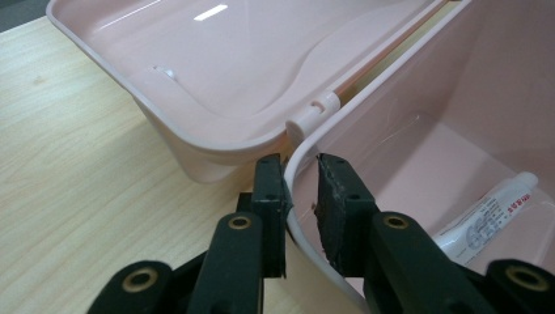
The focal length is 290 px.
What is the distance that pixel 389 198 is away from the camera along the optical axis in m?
0.218

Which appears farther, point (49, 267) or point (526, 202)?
point (526, 202)

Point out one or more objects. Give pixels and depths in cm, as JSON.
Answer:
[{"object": "pink box", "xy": [420, 131], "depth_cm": 24.8}, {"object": "shiny white tube", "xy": [488, 213], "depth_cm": 20.7}]

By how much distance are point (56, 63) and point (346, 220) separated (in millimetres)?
313

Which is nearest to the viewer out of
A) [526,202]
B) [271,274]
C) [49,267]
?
[271,274]

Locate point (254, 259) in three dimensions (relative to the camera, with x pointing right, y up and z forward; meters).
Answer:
(-0.005, -0.021, 0.058)

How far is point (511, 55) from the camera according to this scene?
0.189 metres

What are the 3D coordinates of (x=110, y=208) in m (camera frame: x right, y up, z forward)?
(-0.121, -0.037, 0.204)

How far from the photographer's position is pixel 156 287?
0.177 feet

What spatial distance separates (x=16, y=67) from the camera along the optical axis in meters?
0.259

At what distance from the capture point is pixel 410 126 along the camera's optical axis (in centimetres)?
24.9

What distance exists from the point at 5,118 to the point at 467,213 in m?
0.375

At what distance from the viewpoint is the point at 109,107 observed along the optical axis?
24.5 centimetres

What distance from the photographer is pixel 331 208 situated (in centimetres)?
8.4

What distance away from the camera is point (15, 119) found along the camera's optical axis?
9.15 inches

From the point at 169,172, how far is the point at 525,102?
10.48 inches

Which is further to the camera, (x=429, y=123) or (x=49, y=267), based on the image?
(x=429, y=123)

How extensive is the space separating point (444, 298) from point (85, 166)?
245mm
